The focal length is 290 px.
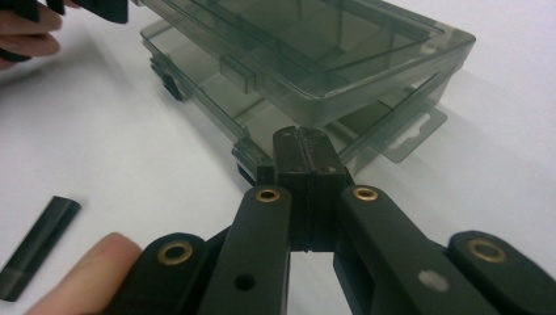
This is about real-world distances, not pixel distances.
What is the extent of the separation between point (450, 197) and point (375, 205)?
11.4 centimetres

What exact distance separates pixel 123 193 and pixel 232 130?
0.306 feet

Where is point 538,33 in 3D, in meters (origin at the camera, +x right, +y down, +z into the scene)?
(0.201, -0.096, 0.219)

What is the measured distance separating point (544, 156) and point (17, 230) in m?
0.33

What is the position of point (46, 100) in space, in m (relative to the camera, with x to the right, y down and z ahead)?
(-0.214, -0.053, 0.262)

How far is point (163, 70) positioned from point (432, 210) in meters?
0.20

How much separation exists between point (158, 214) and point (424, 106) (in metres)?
0.17

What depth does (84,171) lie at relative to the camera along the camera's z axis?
0.674 feet

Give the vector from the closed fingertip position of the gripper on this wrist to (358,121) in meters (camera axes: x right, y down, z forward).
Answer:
(0.042, -0.029, 0.065)

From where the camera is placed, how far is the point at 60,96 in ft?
0.86

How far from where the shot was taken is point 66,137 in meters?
0.23

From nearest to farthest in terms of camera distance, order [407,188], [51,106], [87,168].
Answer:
[407,188], [87,168], [51,106]

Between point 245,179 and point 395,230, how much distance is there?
125 millimetres

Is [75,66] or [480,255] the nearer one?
[480,255]

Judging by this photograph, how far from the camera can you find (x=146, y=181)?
0.19 meters

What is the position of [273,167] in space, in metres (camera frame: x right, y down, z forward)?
(-0.001, 0.003, 0.088)

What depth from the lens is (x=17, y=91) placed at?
0.28m

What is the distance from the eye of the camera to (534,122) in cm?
17.5

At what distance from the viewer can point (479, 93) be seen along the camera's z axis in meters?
0.20

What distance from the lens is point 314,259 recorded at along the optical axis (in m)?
0.15

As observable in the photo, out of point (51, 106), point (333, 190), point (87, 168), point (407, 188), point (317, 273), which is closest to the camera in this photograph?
point (333, 190)

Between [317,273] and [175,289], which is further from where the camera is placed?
[317,273]

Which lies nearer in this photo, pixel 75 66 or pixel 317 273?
pixel 317 273

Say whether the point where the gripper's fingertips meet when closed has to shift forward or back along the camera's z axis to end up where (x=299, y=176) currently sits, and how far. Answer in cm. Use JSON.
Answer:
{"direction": "back", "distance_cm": 3.3}

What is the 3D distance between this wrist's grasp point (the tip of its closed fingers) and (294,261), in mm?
60

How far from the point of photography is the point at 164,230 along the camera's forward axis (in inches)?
6.67

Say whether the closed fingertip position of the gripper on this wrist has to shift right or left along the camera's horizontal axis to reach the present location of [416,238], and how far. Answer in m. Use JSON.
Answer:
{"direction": "right", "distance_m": 0.020}
